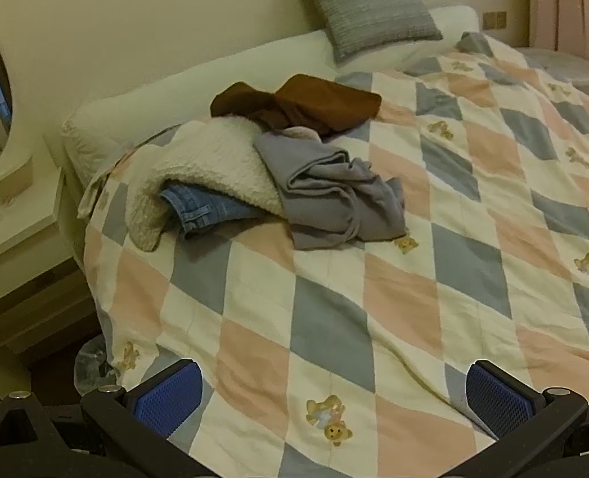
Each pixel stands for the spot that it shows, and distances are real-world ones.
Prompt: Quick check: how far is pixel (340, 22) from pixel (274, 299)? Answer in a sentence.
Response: That's roughly 92.8 centimetres.

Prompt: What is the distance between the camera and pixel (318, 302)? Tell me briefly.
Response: Roughly 66.0 centimetres.

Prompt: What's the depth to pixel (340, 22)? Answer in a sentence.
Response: The camera is 117.5 centimetres from pixel (340, 22).

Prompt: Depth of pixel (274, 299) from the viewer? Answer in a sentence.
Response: Its depth is about 67.8 centimetres.

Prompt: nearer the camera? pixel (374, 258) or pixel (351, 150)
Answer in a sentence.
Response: Pixel (374, 258) is closest.

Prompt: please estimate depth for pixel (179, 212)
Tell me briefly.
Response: Estimated at 68.7 centimetres.

